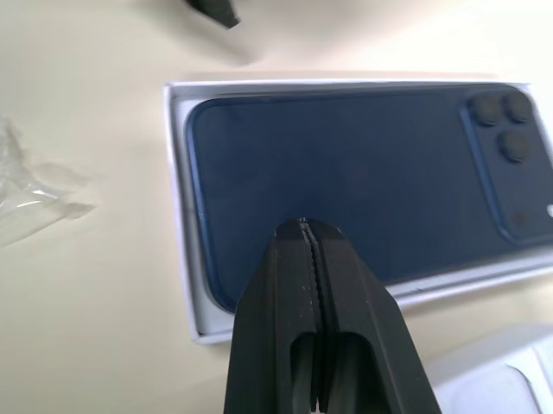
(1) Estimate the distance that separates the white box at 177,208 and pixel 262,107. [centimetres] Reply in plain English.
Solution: 4.8 cm or so.
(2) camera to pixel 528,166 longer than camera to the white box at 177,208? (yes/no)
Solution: Yes
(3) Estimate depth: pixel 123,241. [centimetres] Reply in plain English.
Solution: Looks like 12.4 cm.
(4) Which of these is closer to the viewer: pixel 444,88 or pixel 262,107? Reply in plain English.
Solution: Pretty sure it's pixel 262,107.
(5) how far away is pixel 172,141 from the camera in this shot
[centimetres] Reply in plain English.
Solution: I'd say 13.0 cm.
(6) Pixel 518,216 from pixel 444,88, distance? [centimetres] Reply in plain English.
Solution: 6.3 cm or so.
